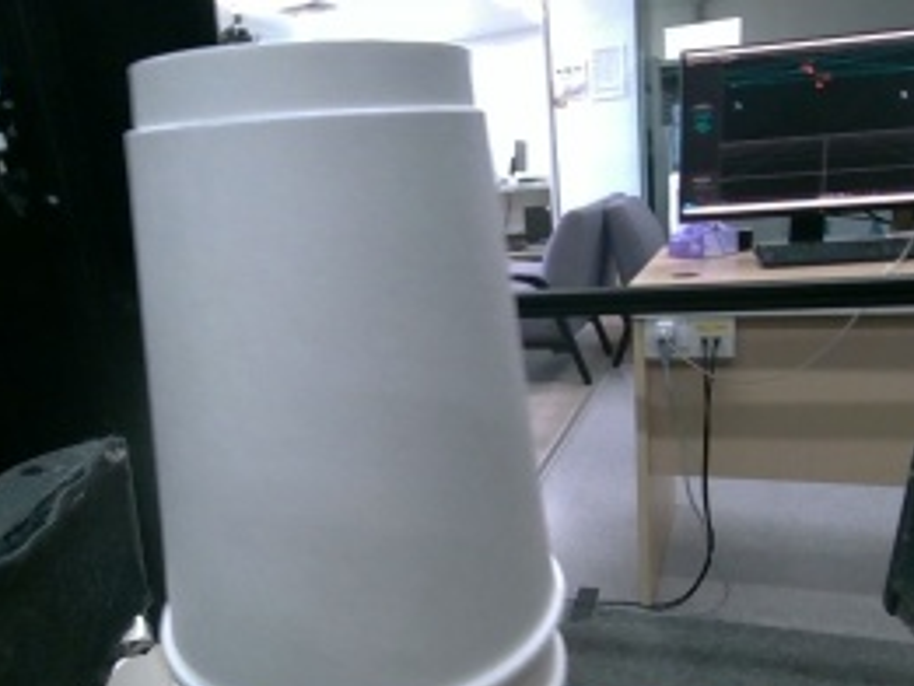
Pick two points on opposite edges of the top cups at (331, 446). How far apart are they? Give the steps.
Physical span ~ 6.8 cm
Edges: (159, 460), (526, 432)
Apparent span = sqrt((526 - 159)**2 + (460 - 432)**2) = 368 px
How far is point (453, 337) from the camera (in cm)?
13.0
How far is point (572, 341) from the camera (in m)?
3.417
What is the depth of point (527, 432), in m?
0.153
